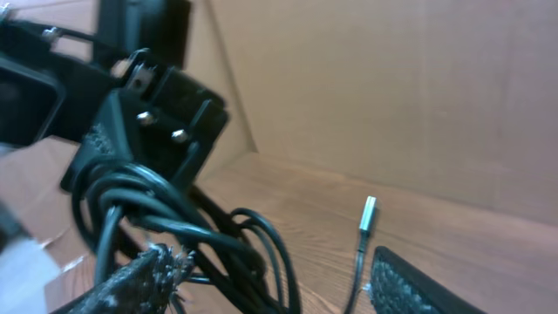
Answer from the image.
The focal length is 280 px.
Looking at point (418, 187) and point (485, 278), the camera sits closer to point (485, 278).
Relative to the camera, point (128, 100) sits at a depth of 15.2 cm.
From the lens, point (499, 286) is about 46.9 cm away.
